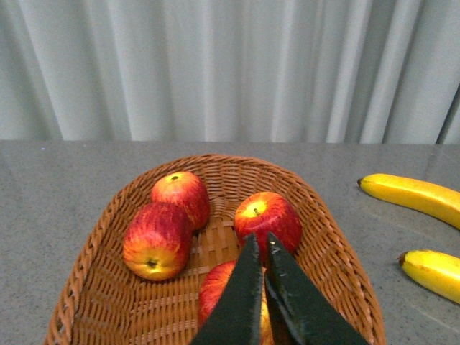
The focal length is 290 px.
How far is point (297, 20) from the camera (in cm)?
50.3
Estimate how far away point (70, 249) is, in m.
0.347
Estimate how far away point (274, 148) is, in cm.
59.8
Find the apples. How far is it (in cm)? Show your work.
Position in the image: (269, 215)
Edges: (237, 237), (297, 214)
Size in the image = sqrt((297 - 237)**2 + (237 - 214)**2) = 64 px
Physical size ~ 6.5 cm
Depth = focal length * physical size / size in the image = 290 * 6.5 / 64 = 29.5 cm
